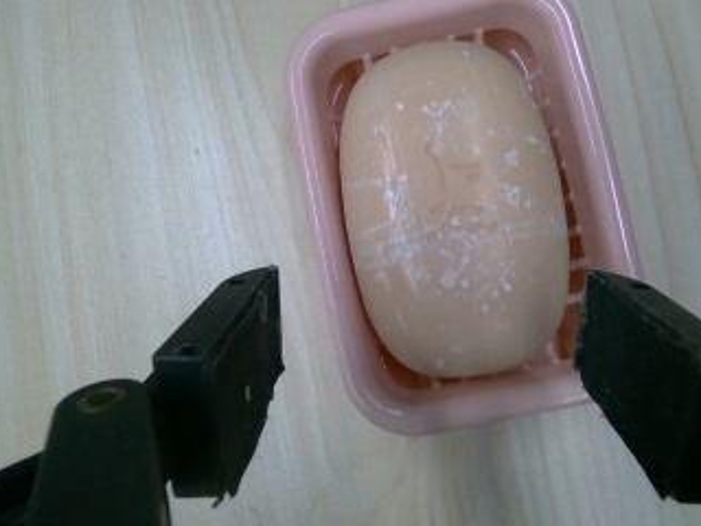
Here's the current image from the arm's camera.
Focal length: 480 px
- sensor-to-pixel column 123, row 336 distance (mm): 175
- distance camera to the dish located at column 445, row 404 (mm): 127
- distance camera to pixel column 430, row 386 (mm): 131
